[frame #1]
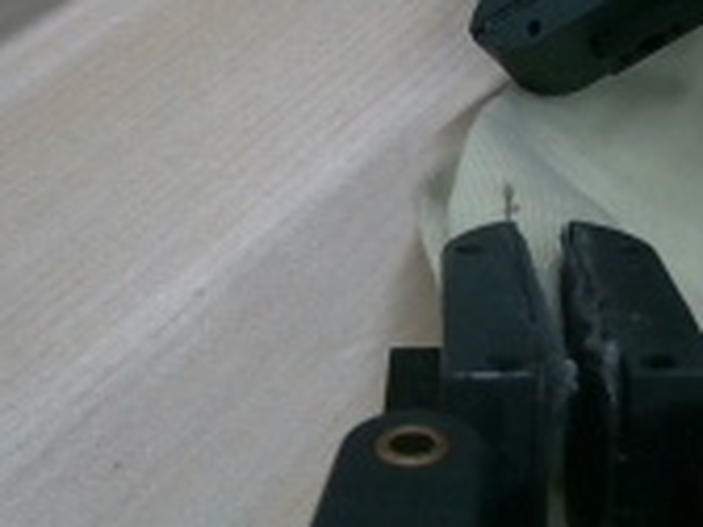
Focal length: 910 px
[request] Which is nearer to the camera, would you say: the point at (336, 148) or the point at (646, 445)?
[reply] point at (646, 445)
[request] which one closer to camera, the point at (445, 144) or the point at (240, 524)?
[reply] point at (240, 524)
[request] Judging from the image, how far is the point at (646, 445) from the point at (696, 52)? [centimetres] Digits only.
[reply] 13.7
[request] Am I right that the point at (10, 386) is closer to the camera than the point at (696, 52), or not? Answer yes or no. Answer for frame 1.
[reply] yes
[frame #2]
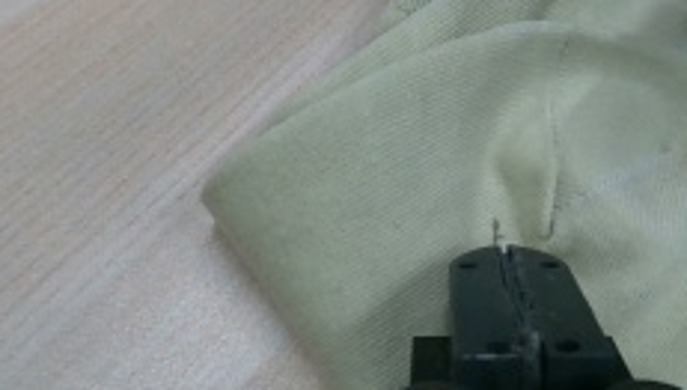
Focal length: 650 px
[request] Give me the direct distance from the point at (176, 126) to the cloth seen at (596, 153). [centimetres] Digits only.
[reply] 7.9
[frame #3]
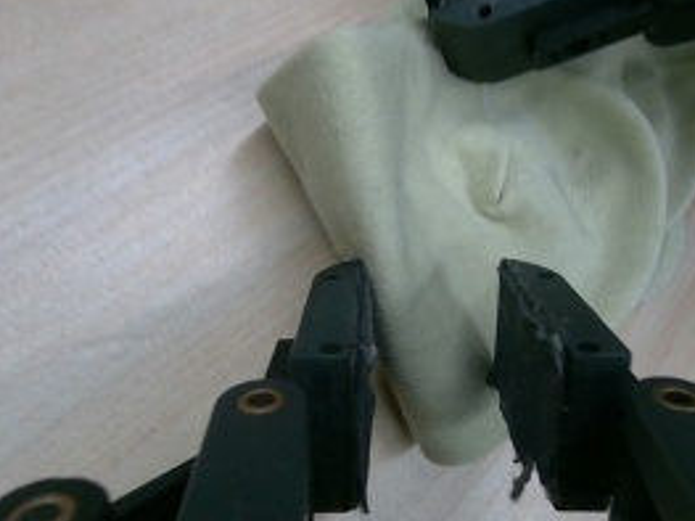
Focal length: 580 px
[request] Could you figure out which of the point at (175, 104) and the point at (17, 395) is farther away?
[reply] point at (175, 104)
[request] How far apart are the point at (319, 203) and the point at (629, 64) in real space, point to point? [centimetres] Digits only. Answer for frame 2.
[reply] 6.8
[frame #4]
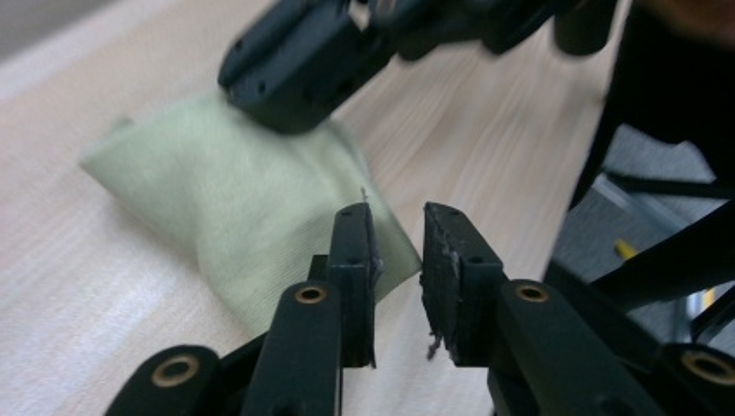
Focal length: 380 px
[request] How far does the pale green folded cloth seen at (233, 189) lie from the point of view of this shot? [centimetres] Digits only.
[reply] 10.3
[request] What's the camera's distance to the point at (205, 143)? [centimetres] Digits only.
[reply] 10.1
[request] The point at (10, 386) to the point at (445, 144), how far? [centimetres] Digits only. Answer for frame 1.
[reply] 8.7
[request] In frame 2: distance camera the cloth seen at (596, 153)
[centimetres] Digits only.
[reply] 11.2
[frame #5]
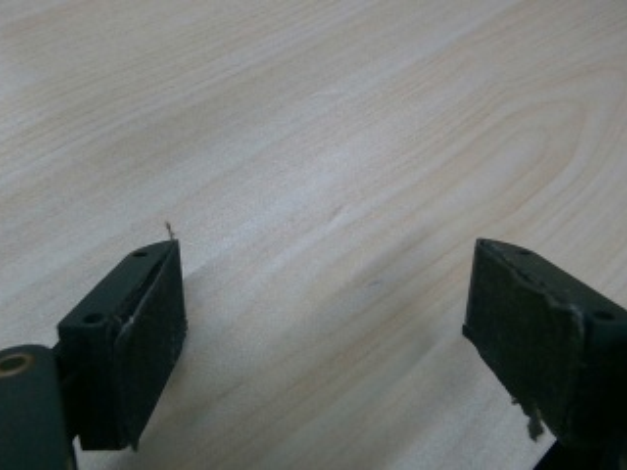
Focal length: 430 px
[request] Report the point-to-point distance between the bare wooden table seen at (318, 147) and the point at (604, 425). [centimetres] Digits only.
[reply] 9.6
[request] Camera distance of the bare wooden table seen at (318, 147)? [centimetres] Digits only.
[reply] 13.2
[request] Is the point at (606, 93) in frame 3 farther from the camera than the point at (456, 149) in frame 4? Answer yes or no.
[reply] no
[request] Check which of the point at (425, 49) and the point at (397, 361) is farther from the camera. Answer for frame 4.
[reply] point at (397, 361)
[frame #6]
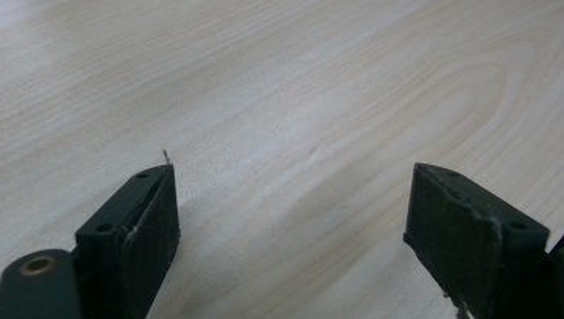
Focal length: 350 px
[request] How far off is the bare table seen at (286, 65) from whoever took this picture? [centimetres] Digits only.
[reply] 14.3
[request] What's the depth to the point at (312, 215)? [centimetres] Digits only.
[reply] 12.0
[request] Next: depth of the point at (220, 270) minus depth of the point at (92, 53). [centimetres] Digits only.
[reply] -2.2
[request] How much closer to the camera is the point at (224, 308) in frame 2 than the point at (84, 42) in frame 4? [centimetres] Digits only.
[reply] 2.1
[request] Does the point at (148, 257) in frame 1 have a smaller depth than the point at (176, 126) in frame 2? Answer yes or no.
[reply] no
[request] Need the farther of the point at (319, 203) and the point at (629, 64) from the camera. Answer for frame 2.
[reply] point at (629, 64)
